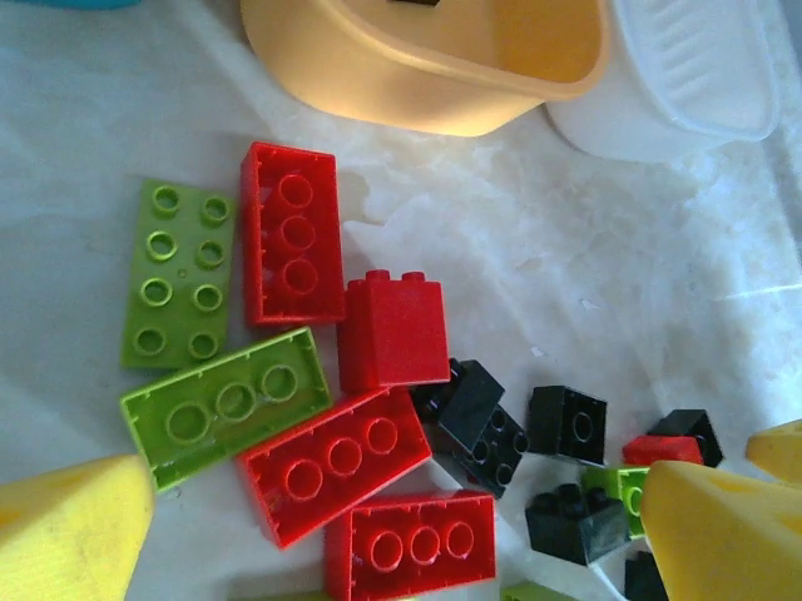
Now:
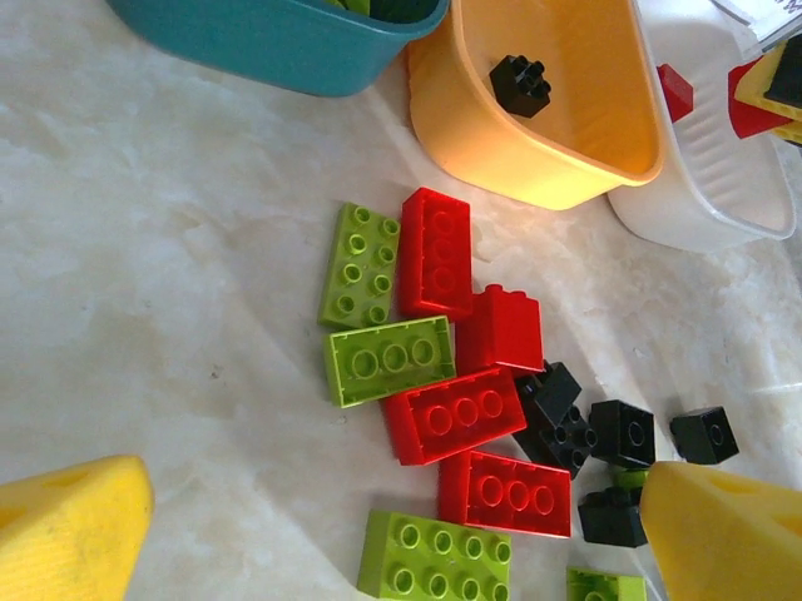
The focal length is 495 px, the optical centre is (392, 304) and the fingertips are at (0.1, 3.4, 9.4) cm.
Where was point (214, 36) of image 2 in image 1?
out of view
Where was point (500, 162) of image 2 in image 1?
[374, 88]
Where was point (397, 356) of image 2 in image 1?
[240, 398]
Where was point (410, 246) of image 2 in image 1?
[248, 233]
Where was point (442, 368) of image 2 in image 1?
[315, 395]
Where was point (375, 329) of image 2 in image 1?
[196, 373]
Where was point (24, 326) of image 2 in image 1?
out of view
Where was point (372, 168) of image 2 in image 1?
[192, 115]
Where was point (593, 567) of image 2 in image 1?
[535, 583]
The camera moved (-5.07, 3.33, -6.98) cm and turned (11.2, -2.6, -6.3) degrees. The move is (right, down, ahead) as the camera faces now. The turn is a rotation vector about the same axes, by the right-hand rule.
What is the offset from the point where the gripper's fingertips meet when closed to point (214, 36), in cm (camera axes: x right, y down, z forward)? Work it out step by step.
In image 1: out of view, so can't triangulate
Depth by eye: about 21.2 cm
Right of the camera = (x - centre x) * depth / focal length = (214 - 392) * 21.2 / 495 = -7.6 cm
Down from the camera = (y - centre y) * depth / focal length = (36 - 304) * 21.2 / 495 = -11.5 cm
Offset = (right, down, depth) - fingertips = (-7.6, -11.5, 21.2) - (0.1, 3.4, 9.4) = (-7.7, -14.9, 11.8) cm
Between the fingers? no
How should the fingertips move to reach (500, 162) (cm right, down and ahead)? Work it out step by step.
In image 1: (374, 88)
Lens distortion: small
Without the rotation = (374, 88) rotated by (-11.2, 2.6, 6.3) degrees = (414, 196)
Parallax in x = 414 - 500 = -86 px
Pixels from centre = 414 - 392 = 22 px
Depth = (focal length * move right - pixels from centre * move ahead) / parallax = (495 * (-5.07) - 22 * (-6.98)) / (-86) = (-2509.65 - (-153.56)) / (-86) = -2356.09 / (-86) = 27.4 cm
Right of the camera = (x - centre x) * depth / focal length = (500 - 392) * 27.4 / 495 = 6.0 cm
Down from the camera = (y - centre y) * depth / focal length = (162 - 304) * 27.4 / 495 = -7.9 cm
Offset = (right, down, depth) - fingertips = (6.0, -7.9, 27.4) - (0.1, 3.4, 9.4) = (5.9, -11.3, 18.0) cm
Between the fingers? no
